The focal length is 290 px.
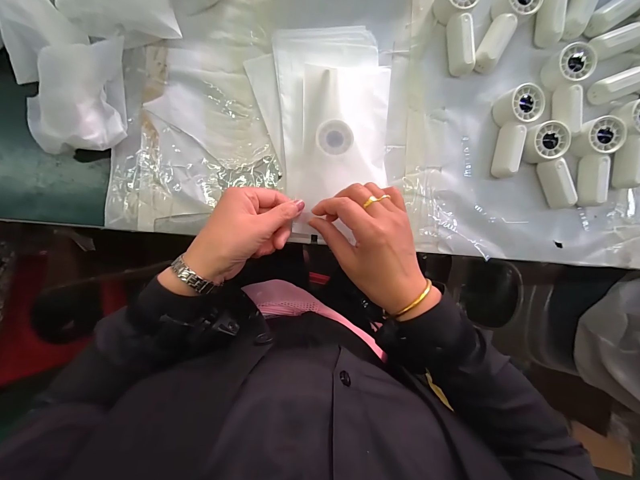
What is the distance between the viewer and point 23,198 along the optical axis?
346 mm

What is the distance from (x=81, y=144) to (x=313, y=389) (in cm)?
36.4

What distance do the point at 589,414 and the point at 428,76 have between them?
120.1 centimetres

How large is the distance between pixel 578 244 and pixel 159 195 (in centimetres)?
55.8

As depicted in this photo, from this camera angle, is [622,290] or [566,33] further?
[622,290]

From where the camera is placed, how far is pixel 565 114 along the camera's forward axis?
0.37m

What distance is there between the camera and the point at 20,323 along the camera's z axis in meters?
0.68

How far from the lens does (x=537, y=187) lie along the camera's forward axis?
0.39 metres

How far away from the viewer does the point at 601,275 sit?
59.2cm

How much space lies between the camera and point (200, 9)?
35.3 centimetres

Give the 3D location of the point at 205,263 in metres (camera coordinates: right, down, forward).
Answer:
(-0.106, 0.022, 0.268)

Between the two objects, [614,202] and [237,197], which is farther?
[614,202]

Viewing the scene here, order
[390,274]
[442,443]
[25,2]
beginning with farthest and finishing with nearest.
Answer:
[25,2] > [390,274] > [442,443]

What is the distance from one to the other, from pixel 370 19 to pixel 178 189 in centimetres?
32.4

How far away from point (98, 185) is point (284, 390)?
343 mm

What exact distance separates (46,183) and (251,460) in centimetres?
40.3

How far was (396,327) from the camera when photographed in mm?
326

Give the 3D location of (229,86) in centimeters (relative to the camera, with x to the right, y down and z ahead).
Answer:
(-11.2, -19.0, 35.8)

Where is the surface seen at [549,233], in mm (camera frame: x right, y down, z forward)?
(313, -9, 394)

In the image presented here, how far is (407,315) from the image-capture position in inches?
11.31

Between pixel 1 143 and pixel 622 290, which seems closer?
pixel 1 143

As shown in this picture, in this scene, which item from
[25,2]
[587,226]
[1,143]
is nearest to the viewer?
[25,2]

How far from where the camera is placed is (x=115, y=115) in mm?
345
